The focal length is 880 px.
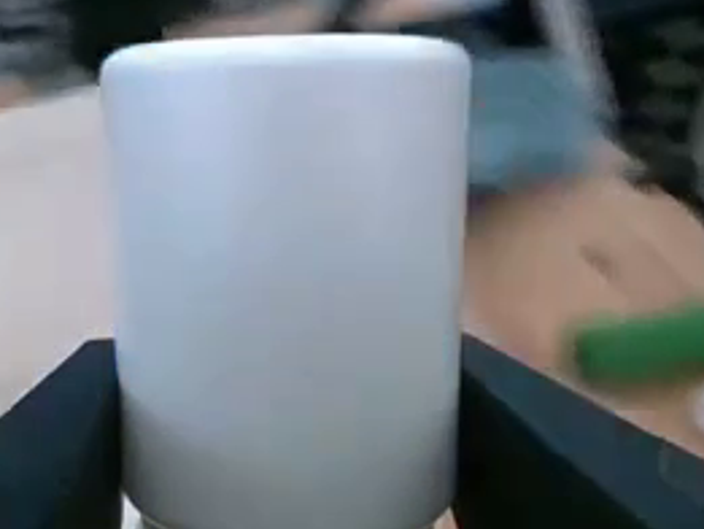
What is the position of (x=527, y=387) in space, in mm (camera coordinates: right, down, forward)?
(17, 12, 95)

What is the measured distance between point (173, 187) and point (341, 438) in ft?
0.094

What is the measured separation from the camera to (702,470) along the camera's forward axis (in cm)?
7.7

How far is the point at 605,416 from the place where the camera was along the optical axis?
0.290 ft

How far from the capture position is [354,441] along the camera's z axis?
0.283 feet

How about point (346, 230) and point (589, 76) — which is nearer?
point (346, 230)

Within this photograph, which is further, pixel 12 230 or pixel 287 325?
pixel 12 230

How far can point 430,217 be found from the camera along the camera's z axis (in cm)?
8.8

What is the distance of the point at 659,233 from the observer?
26.09 inches

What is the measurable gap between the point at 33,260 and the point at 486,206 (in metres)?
0.359

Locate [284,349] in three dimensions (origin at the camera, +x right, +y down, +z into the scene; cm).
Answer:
(-0.7, 0.8, 8.3)

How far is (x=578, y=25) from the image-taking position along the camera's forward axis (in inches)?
29.92

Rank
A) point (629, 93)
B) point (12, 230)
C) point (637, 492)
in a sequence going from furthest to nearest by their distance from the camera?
point (629, 93)
point (12, 230)
point (637, 492)

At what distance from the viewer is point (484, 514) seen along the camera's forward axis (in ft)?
0.312

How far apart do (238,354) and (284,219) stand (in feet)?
0.045

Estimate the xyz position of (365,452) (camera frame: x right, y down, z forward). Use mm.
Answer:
(1, 18, 87)

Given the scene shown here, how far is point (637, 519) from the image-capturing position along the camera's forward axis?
7.0 centimetres

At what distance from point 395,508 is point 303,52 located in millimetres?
45

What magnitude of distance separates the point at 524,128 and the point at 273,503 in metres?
0.643

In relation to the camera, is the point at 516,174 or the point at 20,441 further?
the point at 516,174

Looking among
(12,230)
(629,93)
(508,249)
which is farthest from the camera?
(629,93)

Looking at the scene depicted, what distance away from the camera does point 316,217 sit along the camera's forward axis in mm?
81
